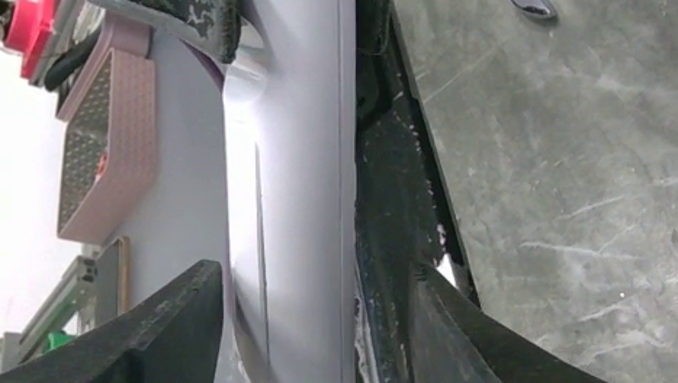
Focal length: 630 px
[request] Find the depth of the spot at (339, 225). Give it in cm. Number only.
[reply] 12.7
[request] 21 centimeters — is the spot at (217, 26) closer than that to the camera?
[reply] yes
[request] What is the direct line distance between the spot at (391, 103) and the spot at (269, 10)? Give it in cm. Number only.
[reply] 26.0
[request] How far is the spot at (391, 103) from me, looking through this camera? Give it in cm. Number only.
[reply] 36.9
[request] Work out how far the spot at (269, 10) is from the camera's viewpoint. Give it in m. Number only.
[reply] 0.113
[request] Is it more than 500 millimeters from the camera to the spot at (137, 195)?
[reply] yes
